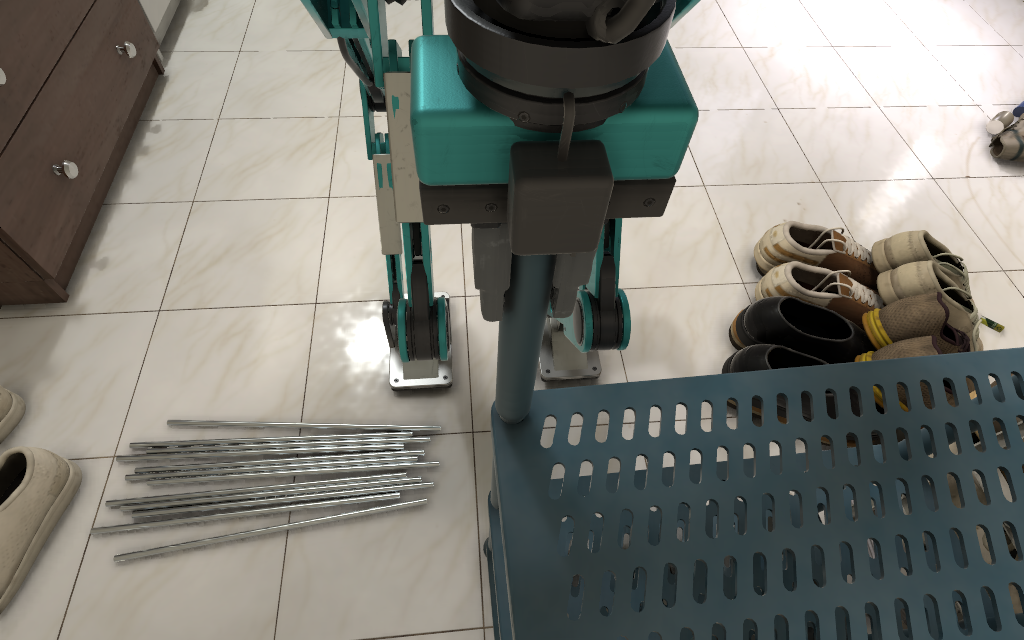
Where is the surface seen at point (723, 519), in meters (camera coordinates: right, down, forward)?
(0.148, 0.140, 0.390)

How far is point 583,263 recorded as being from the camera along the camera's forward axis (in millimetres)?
257

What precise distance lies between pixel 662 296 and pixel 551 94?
105.1 centimetres

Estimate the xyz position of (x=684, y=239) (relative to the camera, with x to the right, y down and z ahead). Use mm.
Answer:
(392, -183, 1261)

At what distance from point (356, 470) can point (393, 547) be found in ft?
0.461

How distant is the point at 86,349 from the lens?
103.7 centimetres

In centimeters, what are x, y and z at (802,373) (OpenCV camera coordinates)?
(24.0, 4.4, 45.8)

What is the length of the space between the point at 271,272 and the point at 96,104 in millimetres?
528

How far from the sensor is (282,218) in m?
1.240

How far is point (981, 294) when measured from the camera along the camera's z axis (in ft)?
3.975

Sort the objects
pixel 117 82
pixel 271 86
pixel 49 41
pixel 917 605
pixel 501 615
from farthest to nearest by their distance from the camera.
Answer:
pixel 271 86, pixel 117 82, pixel 49 41, pixel 501 615, pixel 917 605

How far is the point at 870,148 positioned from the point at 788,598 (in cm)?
149.2

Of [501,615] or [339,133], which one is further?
[339,133]

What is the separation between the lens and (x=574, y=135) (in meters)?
0.183

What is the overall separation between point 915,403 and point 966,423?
38 mm

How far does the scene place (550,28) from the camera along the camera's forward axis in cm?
15.0

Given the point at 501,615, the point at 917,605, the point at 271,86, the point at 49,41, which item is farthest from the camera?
the point at 271,86

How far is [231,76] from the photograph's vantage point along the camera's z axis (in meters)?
1.517

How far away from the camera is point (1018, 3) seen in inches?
76.97

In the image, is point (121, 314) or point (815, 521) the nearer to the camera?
point (815, 521)

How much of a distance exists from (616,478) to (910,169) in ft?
4.362

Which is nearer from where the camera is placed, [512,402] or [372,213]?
[512,402]

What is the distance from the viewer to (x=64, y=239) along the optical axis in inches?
41.97
